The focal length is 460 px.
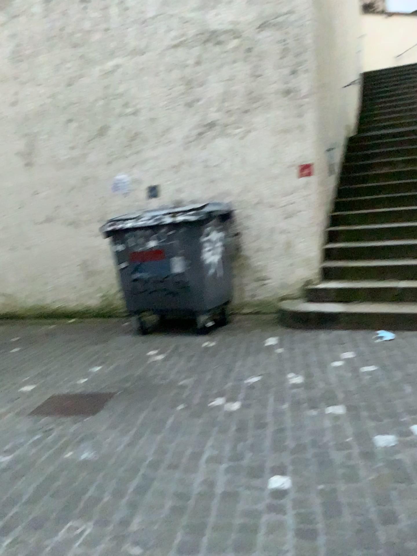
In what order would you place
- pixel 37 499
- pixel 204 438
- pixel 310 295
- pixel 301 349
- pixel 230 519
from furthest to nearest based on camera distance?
pixel 310 295 → pixel 301 349 → pixel 204 438 → pixel 37 499 → pixel 230 519

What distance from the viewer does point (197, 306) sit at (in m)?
4.59

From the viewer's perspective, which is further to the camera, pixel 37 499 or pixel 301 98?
pixel 301 98

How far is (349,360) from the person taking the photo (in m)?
3.51

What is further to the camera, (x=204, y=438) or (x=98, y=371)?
(x=98, y=371)

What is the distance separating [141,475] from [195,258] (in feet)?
8.01

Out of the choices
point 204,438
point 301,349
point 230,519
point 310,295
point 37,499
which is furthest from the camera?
point 310,295

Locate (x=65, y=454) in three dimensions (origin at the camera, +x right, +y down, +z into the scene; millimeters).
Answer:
(-816, 1043, 2633)

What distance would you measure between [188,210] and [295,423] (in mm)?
2649

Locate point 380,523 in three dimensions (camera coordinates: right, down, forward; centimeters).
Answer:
(70, 102, 187)

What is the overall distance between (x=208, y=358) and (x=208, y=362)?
0.35 ft

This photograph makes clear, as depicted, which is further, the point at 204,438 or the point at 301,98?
the point at 301,98

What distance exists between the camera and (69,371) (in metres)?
3.96

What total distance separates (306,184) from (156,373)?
247 centimetres

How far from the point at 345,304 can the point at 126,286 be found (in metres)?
2.28

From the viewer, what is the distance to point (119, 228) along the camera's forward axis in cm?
489

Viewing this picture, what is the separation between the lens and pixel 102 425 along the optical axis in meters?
2.92

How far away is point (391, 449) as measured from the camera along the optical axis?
2.35 m

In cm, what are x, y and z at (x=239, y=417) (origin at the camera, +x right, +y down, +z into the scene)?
(19, 89, 282)

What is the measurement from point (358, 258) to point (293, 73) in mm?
2044

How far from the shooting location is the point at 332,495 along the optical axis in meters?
2.06

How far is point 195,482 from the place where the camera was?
2.25 metres

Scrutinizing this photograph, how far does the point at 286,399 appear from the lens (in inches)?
117
